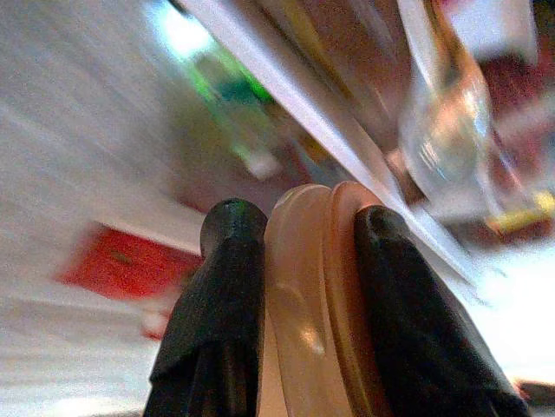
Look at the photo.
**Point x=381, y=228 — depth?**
about 7.9 cm

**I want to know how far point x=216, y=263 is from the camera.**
about 7.1 cm

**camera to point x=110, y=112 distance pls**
about 27.3 cm

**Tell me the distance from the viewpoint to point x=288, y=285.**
about 7.5 cm

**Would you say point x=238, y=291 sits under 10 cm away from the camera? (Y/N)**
Y

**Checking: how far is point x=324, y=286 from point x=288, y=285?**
about 0.8 cm

